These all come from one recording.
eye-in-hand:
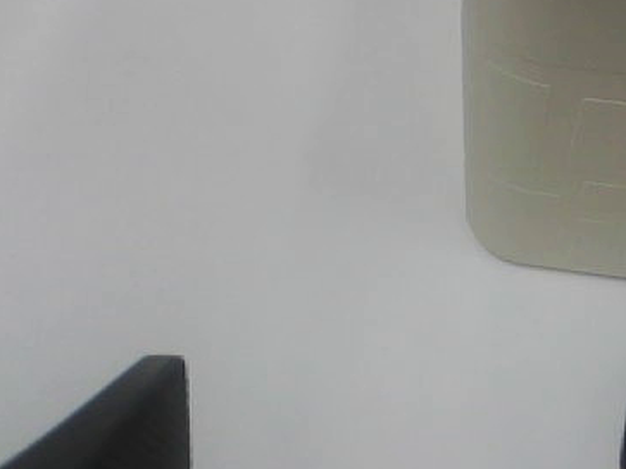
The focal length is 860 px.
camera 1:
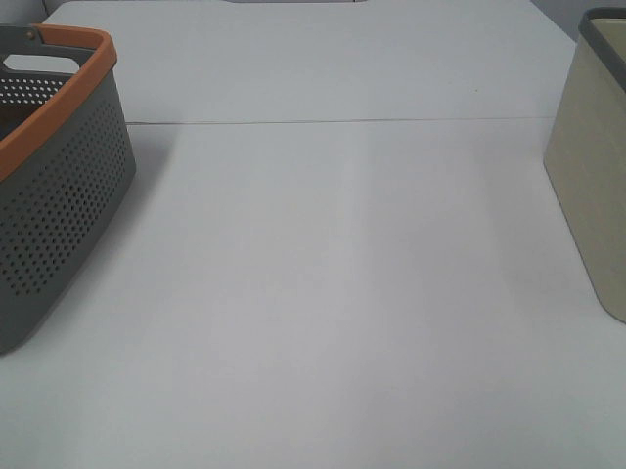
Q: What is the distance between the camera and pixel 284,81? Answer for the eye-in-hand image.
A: 0.508 m
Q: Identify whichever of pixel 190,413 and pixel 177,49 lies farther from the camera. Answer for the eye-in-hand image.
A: Pixel 177,49
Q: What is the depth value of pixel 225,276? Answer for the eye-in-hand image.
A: 0.428 m
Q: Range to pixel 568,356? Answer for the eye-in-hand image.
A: 0.382 m
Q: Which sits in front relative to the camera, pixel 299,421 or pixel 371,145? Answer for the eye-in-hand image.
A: Pixel 299,421
